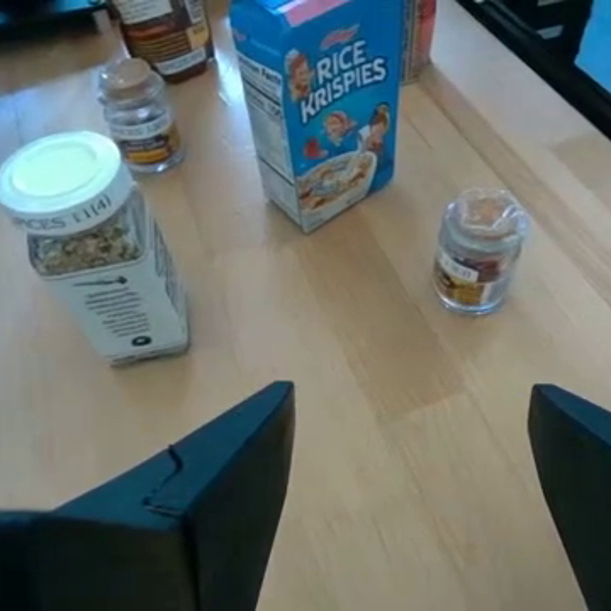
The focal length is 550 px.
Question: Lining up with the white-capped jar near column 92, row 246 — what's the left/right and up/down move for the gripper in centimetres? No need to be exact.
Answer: Move 11 centimeters left and 1 centimeter up.

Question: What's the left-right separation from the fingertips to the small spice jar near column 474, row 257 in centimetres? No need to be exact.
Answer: From here, 4 centimeters right.

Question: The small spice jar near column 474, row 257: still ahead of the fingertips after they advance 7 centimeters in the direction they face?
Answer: Yes

